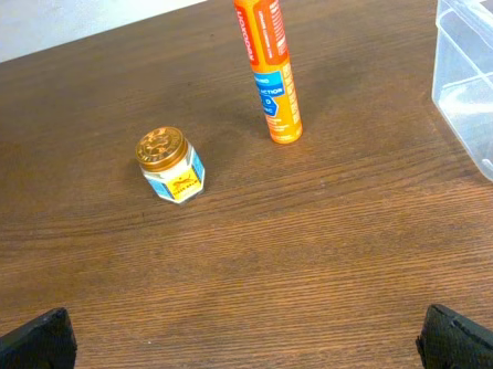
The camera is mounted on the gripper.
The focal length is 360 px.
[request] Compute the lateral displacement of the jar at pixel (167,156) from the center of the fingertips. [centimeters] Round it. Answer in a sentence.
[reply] To line the gripper up with the jar at pixel (167,156), it needs to move 6 cm left.
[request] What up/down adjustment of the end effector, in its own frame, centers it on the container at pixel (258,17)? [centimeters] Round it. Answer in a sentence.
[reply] The up/down move of the end effector in its own frame that lines it up with the container at pixel (258,17) is 8 cm up.
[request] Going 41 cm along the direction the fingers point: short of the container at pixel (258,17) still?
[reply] No
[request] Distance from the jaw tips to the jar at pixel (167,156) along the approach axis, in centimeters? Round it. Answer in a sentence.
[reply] To be level with the jar at pixel (167,156), the gripper must still advance 18 cm.
